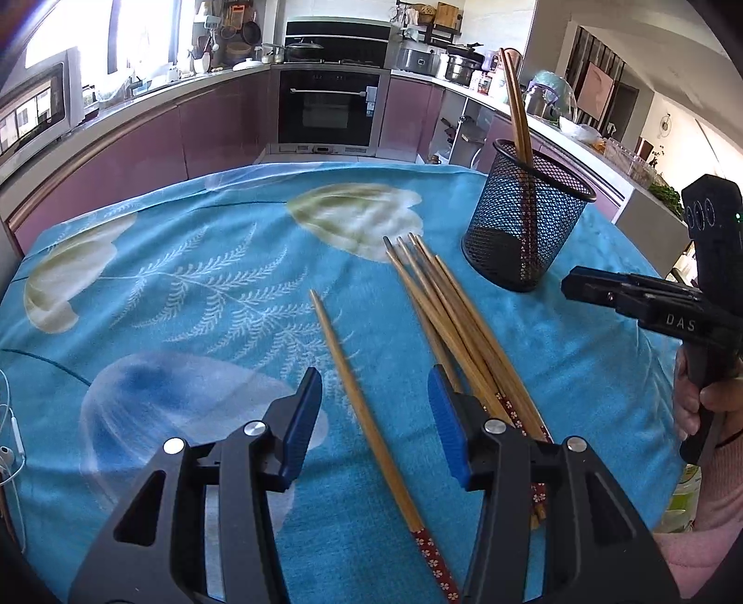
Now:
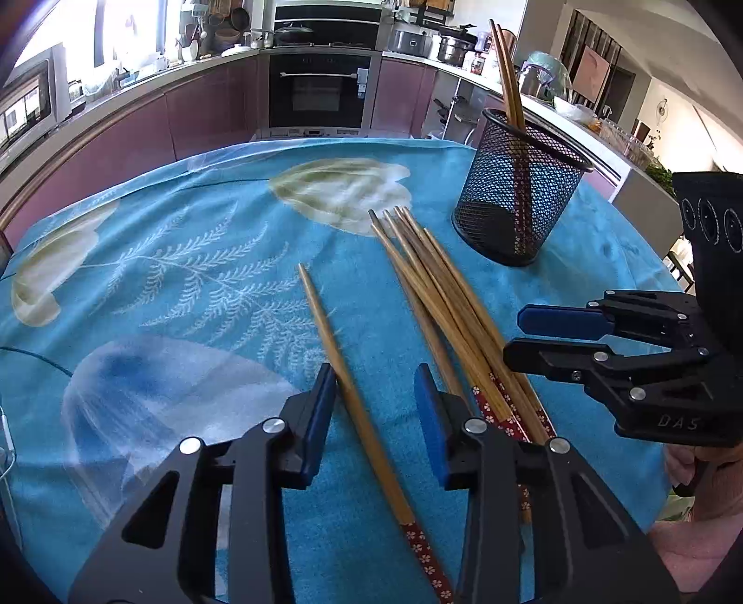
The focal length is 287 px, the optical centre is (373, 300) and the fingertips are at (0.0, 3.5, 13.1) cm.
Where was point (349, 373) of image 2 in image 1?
[364, 392]
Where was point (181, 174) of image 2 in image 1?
[199, 192]
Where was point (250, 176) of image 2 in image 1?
[268, 198]
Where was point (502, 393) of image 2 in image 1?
[507, 411]
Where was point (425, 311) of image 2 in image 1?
[436, 334]
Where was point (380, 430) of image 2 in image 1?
[394, 444]
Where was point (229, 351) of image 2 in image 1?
[252, 369]
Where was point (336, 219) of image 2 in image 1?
[352, 244]
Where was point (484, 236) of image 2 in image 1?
[491, 263]
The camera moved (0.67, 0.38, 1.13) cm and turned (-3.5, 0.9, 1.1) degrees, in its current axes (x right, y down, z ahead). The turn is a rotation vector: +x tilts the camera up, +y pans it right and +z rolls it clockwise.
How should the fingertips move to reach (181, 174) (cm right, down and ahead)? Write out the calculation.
Same point in image 1: (199, 192)
Lens distortion: too large to triangulate
Depth by eye ≈ 21.4 cm
Right of the camera ≈ -18.9 cm
Down from the camera ≈ -12.3 cm
Offset = (right, down, depth) - fingertips = (-18.9, -12.3, 21.4) - (0.0, 3.5, 13.1) = (-18.9, -15.8, 8.3) cm
Would the fingertips close on that exact spot? no
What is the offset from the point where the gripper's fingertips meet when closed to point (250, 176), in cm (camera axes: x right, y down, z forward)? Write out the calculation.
Same point in image 1: (268, 198)
Lens distortion: too large to triangulate
Depth by eye ≈ 22.5 cm
Right of the camera ≈ -11.2 cm
Down from the camera ≈ -11.2 cm
Offset = (right, down, depth) - fingertips = (-11.2, -11.2, 22.5) - (0.0, 3.5, 13.1) = (-11.2, -14.7, 9.4) cm
Would the fingertips close on that exact spot? no
